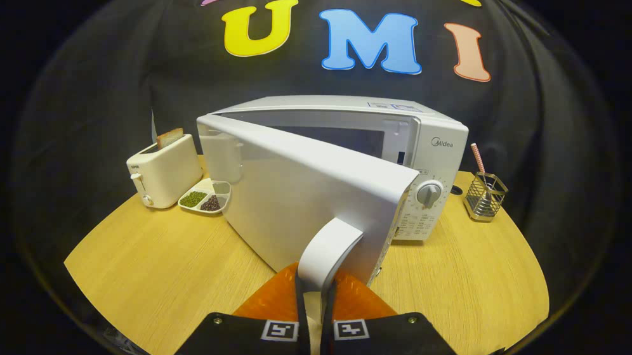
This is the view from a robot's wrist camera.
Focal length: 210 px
Find the depth of the spot at pixel (188, 269).

276 millimetres

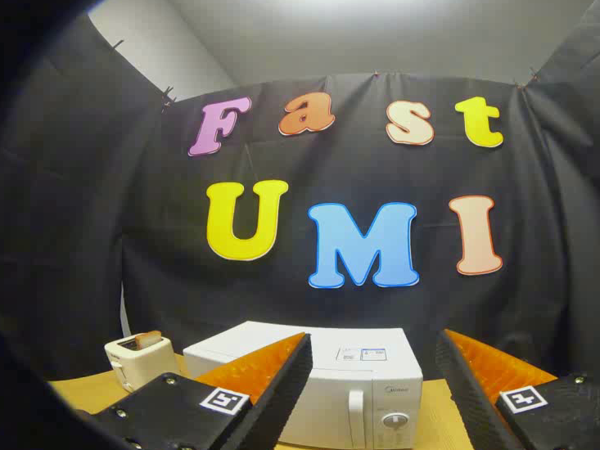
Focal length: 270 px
Find the depth of the spot at pixel (171, 227).

983 millimetres

